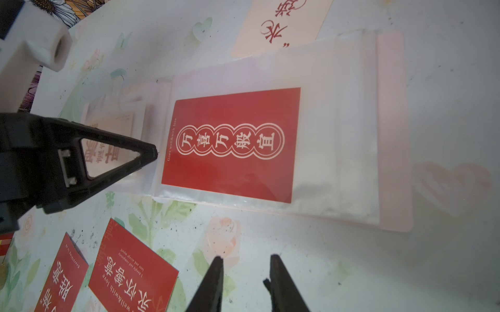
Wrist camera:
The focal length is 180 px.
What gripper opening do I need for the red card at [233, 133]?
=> Approximately 9.7cm.
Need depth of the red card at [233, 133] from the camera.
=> Roughly 17.5cm from the viewpoint.
